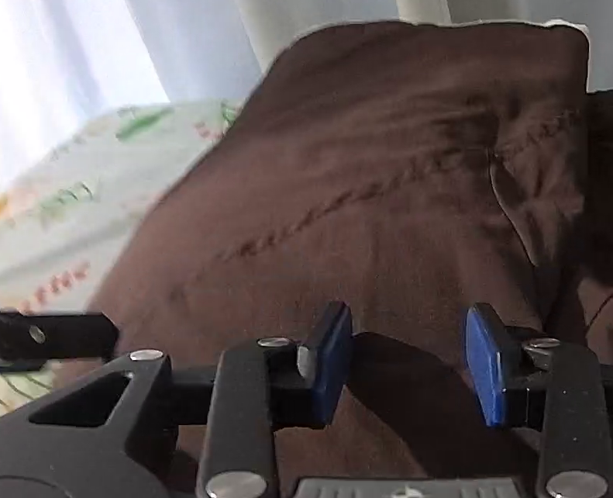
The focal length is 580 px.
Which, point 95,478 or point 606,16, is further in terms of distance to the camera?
point 606,16

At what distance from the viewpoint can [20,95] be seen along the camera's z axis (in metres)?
0.814

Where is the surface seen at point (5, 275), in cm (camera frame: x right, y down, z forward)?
(-26.6, 3.0, 45.6)

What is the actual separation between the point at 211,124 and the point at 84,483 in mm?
586

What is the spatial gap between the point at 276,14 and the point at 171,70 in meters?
0.186

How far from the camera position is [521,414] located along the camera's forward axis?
0.087m

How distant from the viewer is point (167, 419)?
0.087m

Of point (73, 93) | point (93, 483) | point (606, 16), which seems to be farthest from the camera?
point (73, 93)

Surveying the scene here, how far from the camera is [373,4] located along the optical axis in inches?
21.29

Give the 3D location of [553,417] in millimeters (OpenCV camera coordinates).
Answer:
(31, 23, 69)

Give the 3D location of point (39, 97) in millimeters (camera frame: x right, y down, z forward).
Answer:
(-430, -221, 816)

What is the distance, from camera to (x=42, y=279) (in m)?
0.433

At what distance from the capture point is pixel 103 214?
50.5cm

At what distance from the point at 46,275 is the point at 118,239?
2.72 inches

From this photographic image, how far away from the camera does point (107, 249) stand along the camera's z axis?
44.7cm

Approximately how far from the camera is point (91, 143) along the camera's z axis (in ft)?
2.261

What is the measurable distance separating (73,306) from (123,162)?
0.251 meters

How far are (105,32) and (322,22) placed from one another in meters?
0.338

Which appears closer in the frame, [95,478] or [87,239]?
[95,478]

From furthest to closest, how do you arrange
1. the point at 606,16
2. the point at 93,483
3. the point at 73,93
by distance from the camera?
the point at 73,93 > the point at 606,16 > the point at 93,483

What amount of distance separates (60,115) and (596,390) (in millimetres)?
902

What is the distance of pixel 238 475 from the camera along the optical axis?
6.3 cm
